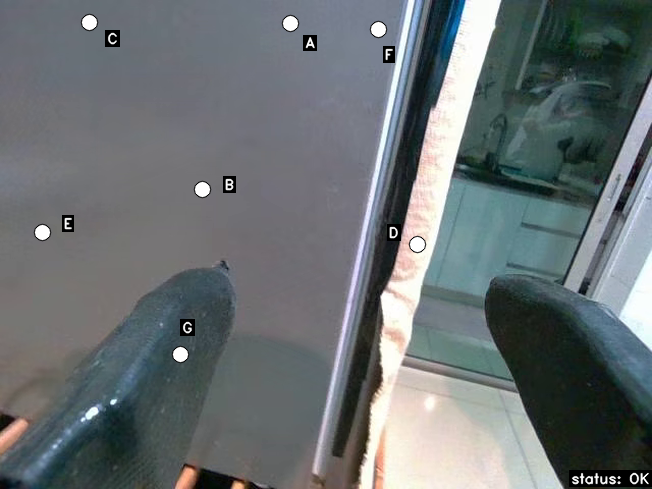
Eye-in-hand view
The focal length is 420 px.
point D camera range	0.267m
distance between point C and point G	0.255m
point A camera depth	0.227m
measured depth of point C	0.243m
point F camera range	0.222m
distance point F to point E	0.266m
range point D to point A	0.148m
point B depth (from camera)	0.268m
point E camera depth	0.300m
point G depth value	0.069m
